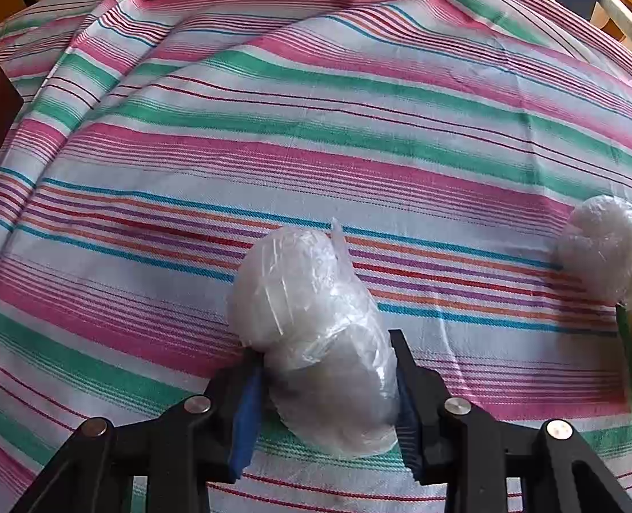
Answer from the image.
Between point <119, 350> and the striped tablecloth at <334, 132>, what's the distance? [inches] 5.5 in
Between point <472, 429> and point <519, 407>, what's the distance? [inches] 2.6 in
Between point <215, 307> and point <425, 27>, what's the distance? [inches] 9.4 in
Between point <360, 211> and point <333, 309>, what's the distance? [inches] 2.7 in
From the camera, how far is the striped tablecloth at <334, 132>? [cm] 16.7 cm
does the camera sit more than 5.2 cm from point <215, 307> yes
